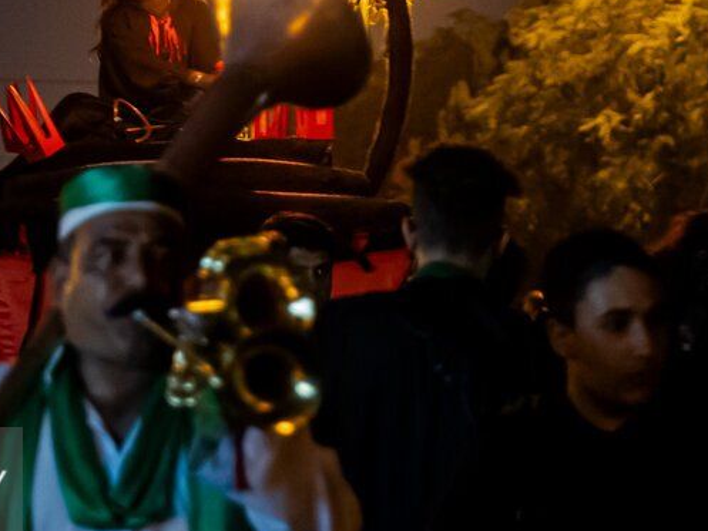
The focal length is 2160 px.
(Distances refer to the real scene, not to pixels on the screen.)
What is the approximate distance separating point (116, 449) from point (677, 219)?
1969mm

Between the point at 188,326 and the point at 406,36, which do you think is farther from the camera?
the point at 406,36

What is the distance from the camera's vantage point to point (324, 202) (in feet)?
31.6

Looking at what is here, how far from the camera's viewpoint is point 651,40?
114ft

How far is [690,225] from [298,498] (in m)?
1.79

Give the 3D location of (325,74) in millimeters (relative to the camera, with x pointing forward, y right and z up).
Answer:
(4019, -53, 356)

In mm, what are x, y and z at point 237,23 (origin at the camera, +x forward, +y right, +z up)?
(4025, -218, 453)

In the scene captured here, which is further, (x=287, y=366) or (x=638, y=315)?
(x=638, y=315)

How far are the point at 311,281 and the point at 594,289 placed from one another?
4.18 ft

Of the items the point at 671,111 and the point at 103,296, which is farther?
the point at 671,111

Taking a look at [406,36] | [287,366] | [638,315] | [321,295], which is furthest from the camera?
[406,36]

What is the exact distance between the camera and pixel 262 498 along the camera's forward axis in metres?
3.68

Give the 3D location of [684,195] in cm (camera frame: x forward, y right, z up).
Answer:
(3693, 562, 119)

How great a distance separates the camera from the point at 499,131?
39668mm

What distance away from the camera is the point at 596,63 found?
120ft

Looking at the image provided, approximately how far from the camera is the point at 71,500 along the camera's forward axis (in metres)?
3.93

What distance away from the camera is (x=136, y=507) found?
3.92 metres

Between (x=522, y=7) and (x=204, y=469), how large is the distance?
42.1 m

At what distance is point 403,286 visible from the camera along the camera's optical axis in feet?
17.3

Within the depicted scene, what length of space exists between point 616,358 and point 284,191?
16.5 ft

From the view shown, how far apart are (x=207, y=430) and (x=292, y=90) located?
774mm

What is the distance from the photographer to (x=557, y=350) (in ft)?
15.9

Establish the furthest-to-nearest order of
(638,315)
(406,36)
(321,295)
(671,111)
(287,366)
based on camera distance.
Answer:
(671,111) → (406,36) → (321,295) → (638,315) → (287,366)
